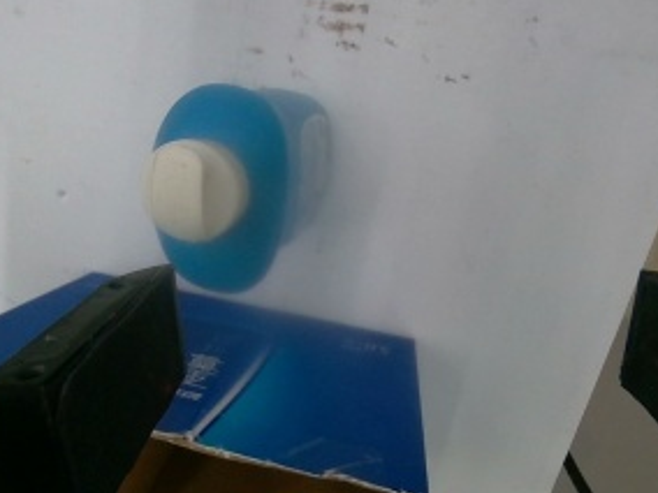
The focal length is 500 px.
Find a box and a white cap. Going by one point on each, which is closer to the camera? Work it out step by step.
Box: pixel (283, 450), depth ≈ 22.6 cm
White cap: pixel (195, 184), depth ≈ 15.4 cm
Depths: 15.4 < 22.6
Answer: white cap
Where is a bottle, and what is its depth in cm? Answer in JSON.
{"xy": [239, 163], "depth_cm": 17.0}
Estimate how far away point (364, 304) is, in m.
0.369
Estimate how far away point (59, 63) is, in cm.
34.1
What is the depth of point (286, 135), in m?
0.192
